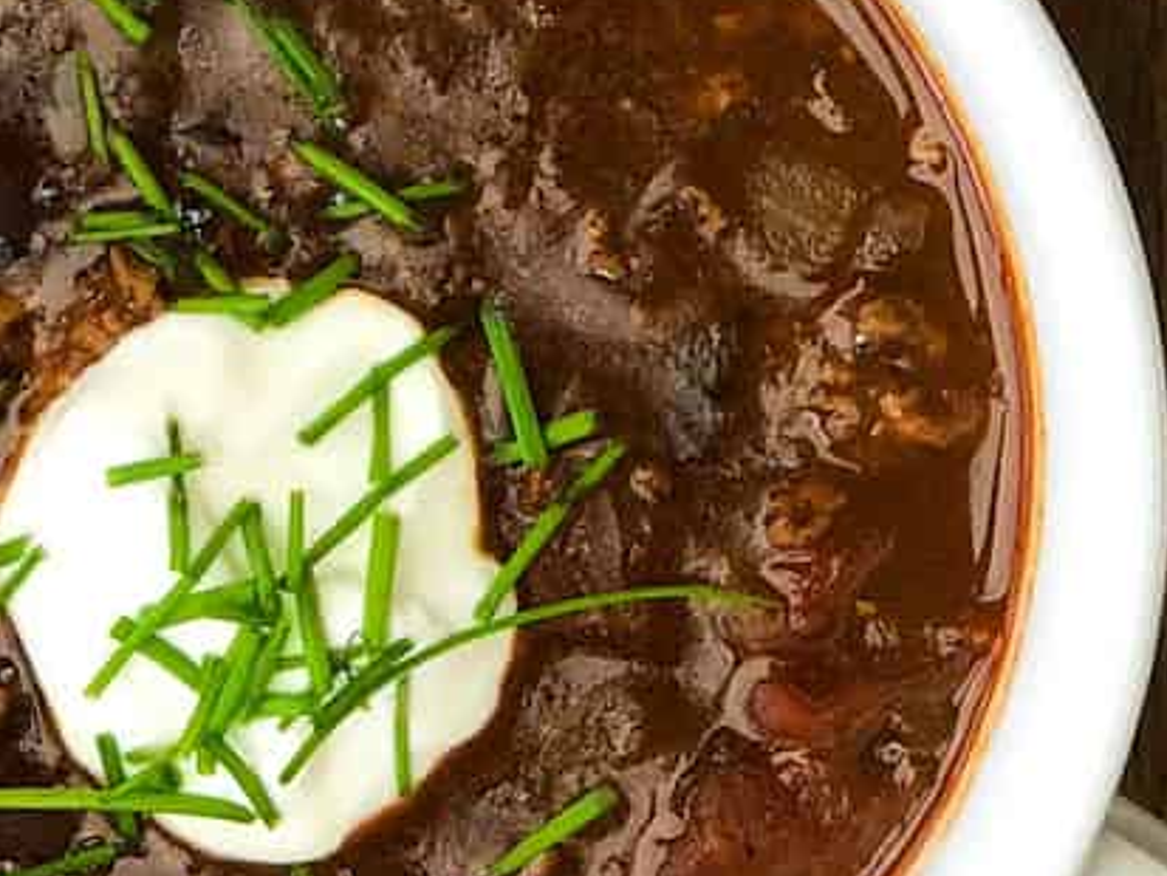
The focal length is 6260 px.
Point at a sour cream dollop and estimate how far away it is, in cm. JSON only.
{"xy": [207, 532], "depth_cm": 40.7}
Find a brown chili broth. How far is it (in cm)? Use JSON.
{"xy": [608, 275], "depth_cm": 40.9}
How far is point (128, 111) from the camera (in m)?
0.41
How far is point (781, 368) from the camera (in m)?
0.41
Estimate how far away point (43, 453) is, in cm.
41.0
